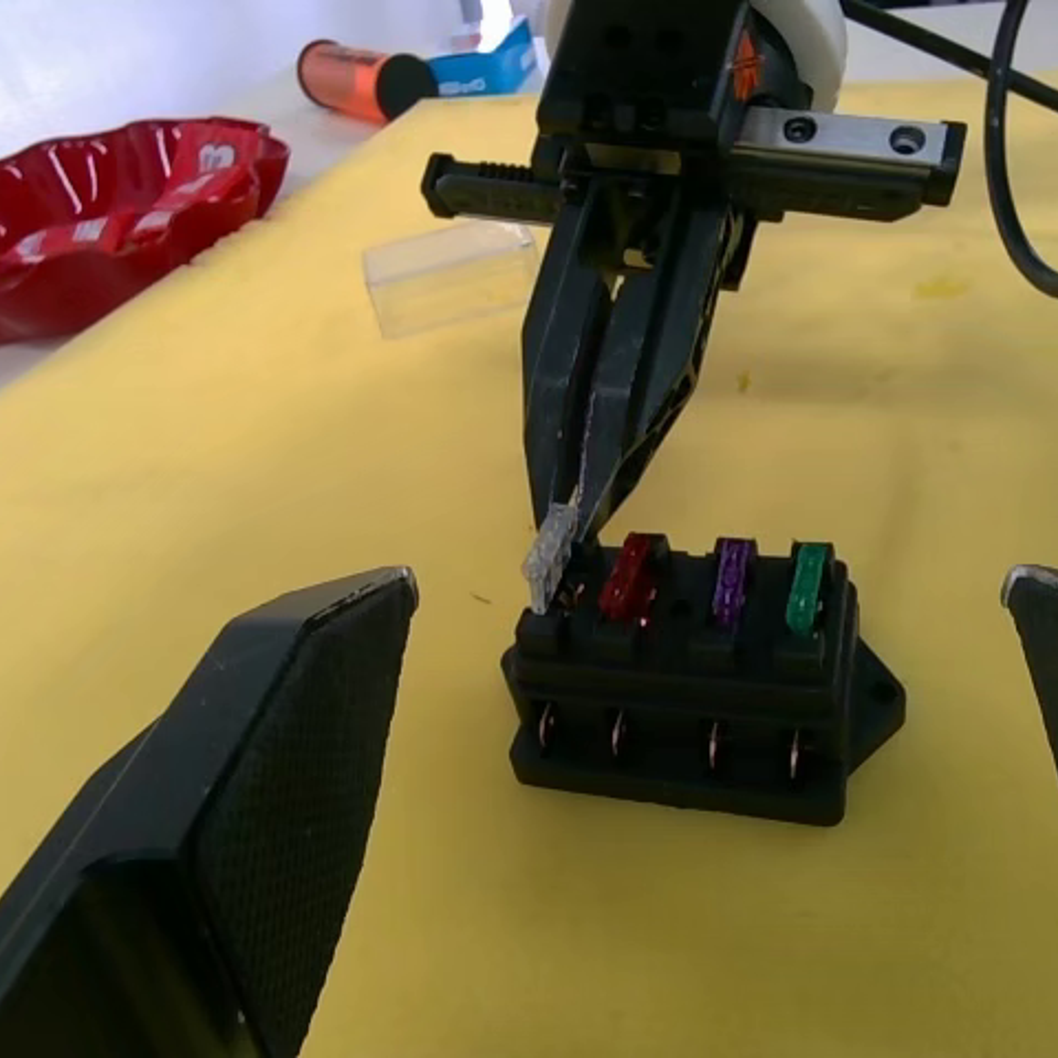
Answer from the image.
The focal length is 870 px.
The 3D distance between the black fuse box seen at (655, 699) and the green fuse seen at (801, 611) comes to 31 millimetres.
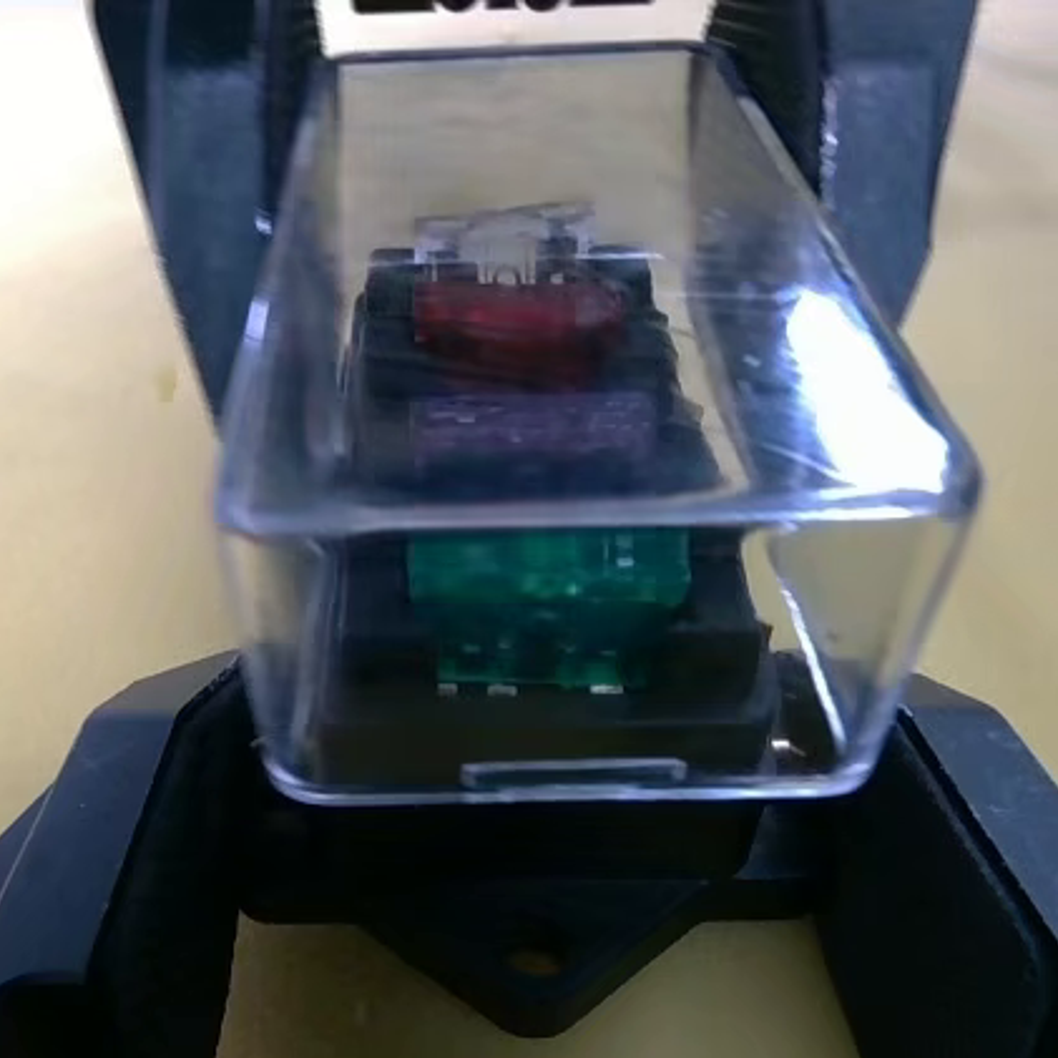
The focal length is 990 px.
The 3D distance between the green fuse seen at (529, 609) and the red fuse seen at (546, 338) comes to 21 millimetres.
